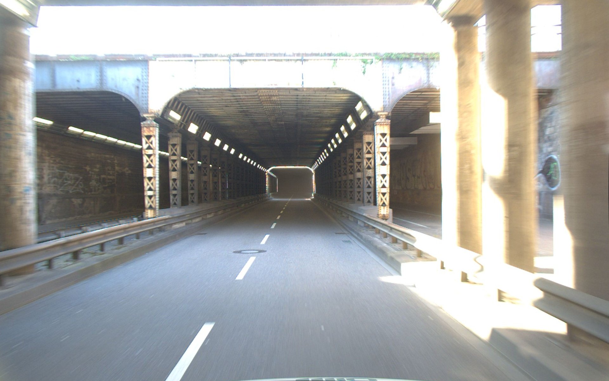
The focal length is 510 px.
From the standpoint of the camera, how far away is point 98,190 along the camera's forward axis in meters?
28.1

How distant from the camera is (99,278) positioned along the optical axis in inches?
386

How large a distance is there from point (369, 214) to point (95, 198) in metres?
17.0

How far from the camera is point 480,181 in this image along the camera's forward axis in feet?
28.6

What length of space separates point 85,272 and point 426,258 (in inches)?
253

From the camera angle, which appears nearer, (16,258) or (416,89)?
(16,258)

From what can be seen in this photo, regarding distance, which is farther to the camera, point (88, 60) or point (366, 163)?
point (366, 163)

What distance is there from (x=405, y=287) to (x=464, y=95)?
323cm

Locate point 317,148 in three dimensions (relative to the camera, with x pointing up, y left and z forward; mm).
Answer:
(3127, -660, 43088)

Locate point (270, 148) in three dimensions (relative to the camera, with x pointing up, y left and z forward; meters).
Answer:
(3.10, 3.31, 43.00)

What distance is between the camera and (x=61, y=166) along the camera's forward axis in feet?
77.9

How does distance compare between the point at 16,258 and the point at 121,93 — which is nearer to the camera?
the point at 16,258

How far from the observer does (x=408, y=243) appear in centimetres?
1150

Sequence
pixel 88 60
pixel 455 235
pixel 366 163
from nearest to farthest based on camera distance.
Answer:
pixel 455 235
pixel 88 60
pixel 366 163

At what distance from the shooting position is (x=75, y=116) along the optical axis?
22001 millimetres

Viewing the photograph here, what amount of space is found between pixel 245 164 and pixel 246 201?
14.0 ft

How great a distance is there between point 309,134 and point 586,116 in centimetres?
2745

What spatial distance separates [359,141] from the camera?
24.0 metres

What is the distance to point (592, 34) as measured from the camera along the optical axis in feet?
15.5

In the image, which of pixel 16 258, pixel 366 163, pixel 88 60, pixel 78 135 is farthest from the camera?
pixel 78 135

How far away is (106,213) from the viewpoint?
28.9 metres

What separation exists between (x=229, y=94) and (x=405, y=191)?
26.6 m

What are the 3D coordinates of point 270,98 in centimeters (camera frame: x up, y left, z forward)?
(314, 146, 1899)
